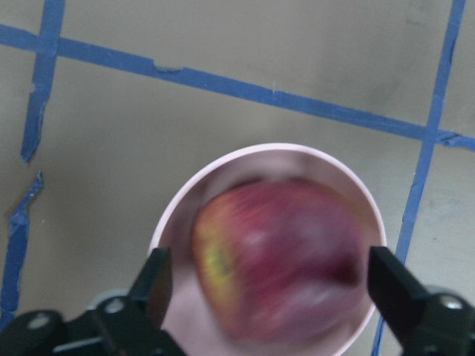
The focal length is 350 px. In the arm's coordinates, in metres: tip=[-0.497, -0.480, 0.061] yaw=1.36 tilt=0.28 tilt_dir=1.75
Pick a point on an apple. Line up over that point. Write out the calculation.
Apple: pixel (277, 246)
Spot straight below the gripper: (268, 260)
Offset right in the picture ≈ 0.002 m
Offset up in the picture ≈ 0.011 m
Picture right, in the arm's axes = (cos(yaw), sin(yaw)) = (cos(1.36), sin(1.36)) = (0.209, 0.978)
Picture up, in the arm's axes = (-sin(yaw), cos(yaw)) = (-0.978, 0.209)
Move = offset right × picture right + offset up × picture up = 0.002 × (0.209, 0.978) + 0.011 × (-0.978, 0.209) = (-0.010, 0.004) m
Goal = tip + move = (-0.497, -0.480) + (-0.010, 0.004) = (-0.507, -0.476) m
Distance to move = √((-0.010)² + 0.004²) = 0.011 m
Lined up already (within 0.02 m)? 0.011 < 0.02, so yes
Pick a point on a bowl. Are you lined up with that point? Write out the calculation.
Bowl: pixel (190, 322)
Spot straight below the gripper: (268, 260)
Offset right in the picture ≈ -0.033 m
Offset up in the picture ≈ -0.052 m
Picture right, in the arm's axes = (cos(yaw), sin(yaw)) = (cos(1.36), sin(1.36)) = (0.209, 0.978)
Picture up, in the arm's axes = (-sin(yaw), cos(yaw)) = (-0.978, 0.209)
Move = offset right × picture right + offset up × picture up = -0.033 × (0.209, 0.978) + (-0.052) × (-0.978, 0.209) = (0.044, -0.043) m
Goal = tip + move = (-0.497, -0.480) + (0.044, -0.043) = (-0.453, -0.523) m
Distance to move = √(0.044² + (-0.043)²) = 0.062 m
Lined up (within 0.02 m)? 0.062 ≥ 0.02, so no
